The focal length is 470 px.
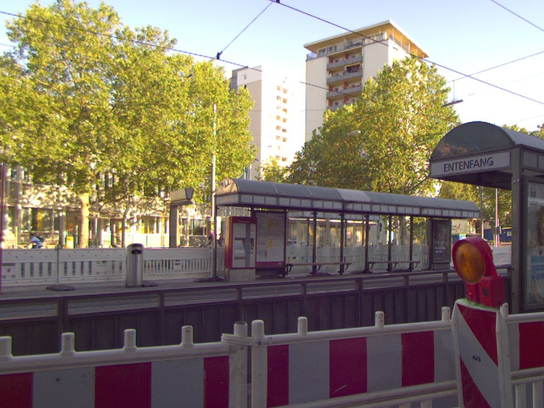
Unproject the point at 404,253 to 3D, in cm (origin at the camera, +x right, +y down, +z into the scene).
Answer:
(582, 206, 2019)

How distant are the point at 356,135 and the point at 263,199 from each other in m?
41.1

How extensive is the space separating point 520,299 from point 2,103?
101ft

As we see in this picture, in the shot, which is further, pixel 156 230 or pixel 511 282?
pixel 156 230

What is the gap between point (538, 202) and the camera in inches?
270

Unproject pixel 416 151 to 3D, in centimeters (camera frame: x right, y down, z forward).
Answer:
(1337, -467, 4289)

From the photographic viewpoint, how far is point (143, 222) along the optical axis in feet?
174

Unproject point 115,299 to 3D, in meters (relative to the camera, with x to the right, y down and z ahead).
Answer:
(-3.53, 2.08, 10.99)

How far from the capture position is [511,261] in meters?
6.53

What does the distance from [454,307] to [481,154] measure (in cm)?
247

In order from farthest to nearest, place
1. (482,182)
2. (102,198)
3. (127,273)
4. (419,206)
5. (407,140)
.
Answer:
(407,140) > (102,198) > (419,206) > (127,273) > (482,182)

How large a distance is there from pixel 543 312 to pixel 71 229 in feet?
132

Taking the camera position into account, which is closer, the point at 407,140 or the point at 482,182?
the point at 482,182

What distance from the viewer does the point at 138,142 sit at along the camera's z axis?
35886 millimetres

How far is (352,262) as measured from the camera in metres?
18.5

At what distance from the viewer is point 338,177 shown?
5039cm

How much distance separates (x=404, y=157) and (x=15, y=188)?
35.2m

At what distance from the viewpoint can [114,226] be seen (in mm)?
49686

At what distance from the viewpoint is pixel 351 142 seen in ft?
177

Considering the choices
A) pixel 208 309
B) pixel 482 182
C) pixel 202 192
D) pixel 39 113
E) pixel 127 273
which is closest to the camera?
pixel 482 182

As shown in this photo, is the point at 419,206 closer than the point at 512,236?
No

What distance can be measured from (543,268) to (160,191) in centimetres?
4775

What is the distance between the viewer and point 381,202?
16935 mm
